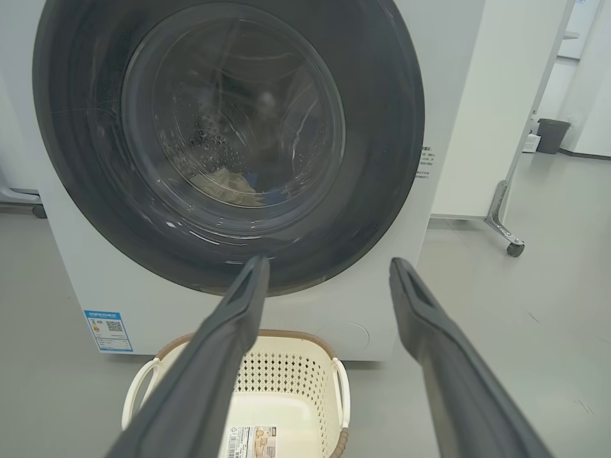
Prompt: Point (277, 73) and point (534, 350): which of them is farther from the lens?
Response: point (534, 350)

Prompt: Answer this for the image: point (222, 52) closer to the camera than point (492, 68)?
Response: yep

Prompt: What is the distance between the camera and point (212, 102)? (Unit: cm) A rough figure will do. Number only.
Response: 46

